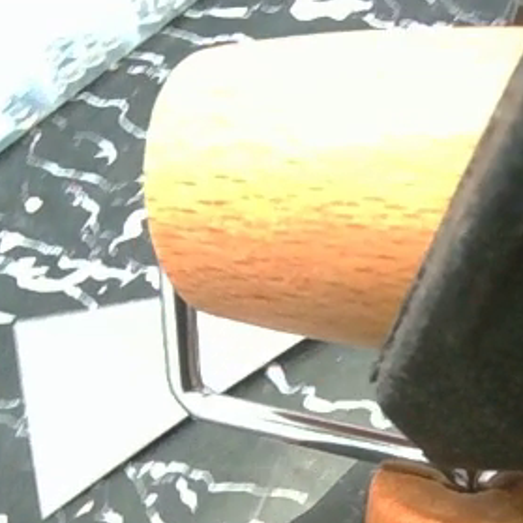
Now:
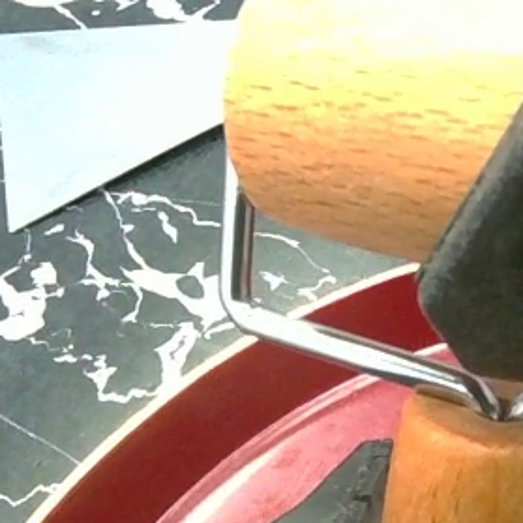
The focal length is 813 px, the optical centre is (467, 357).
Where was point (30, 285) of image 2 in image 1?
out of view
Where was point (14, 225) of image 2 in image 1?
[46, 511]
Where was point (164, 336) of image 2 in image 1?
out of view
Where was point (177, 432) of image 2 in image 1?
out of view
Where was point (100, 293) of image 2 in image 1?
out of view
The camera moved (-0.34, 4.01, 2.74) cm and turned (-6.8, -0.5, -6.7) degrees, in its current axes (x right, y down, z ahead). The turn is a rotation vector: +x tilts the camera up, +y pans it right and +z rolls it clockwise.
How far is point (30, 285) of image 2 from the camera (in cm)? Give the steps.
In image 1: out of view, so can't triangulate
Depth: about 22.2 cm
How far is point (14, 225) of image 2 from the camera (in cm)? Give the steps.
In image 1: (46, 511)
Lens distortion: too large to triangulate
Depth: about 23.0 cm
